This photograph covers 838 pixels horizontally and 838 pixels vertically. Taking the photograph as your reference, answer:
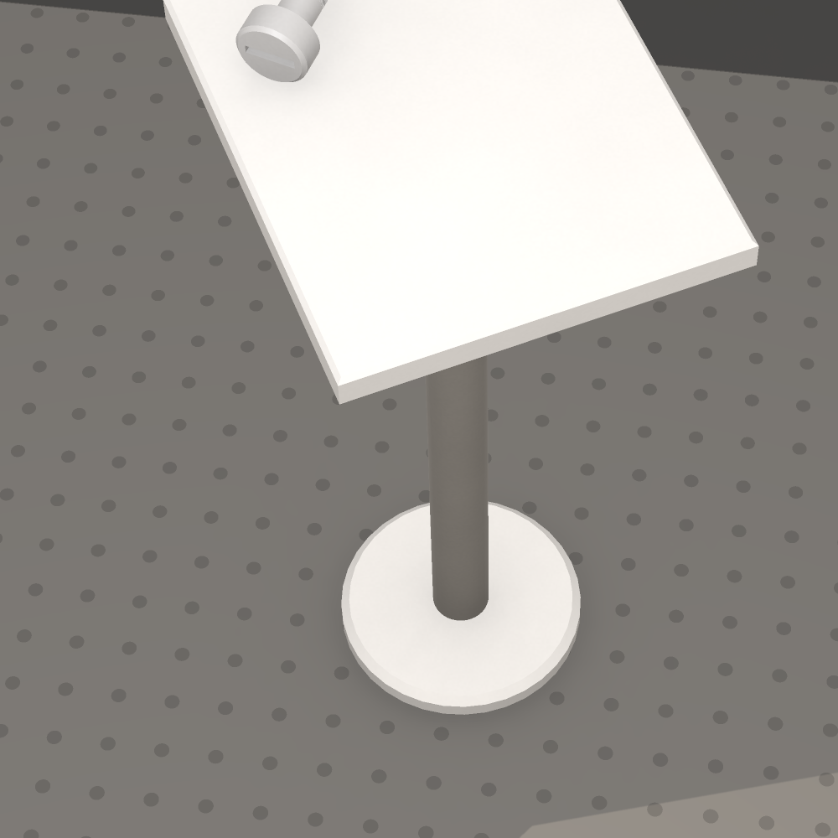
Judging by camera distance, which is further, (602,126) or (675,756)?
(675,756)

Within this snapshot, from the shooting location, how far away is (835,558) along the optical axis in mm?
739

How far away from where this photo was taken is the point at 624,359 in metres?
0.772

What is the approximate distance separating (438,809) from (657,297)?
192mm

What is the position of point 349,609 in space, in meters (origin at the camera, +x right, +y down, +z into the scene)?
(-0.017, 0.046, 0.725)

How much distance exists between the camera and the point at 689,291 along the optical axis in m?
0.784

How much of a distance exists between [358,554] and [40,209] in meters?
0.143

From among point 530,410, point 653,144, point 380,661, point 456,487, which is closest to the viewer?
point 653,144

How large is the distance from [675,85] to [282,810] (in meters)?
0.242

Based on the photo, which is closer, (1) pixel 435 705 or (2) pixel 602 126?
(2) pixel 602 126

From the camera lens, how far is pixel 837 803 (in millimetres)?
702

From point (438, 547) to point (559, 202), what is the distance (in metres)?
0.157

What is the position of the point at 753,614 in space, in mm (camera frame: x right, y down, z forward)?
(82, 48, 730)

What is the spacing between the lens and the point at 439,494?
67.7cm

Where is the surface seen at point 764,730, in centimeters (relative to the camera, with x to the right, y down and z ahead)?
(8.3, 7.4, 71.3)

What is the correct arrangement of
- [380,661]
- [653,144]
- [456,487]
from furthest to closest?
[380,661] → [456,487] → [653,144]

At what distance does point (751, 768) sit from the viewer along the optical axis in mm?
707

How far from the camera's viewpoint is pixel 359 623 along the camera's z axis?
722mm

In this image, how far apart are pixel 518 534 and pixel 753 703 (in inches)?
2.80

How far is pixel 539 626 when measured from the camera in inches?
28.37

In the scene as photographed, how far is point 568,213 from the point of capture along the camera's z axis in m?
0.558

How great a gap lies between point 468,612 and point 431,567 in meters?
0.018
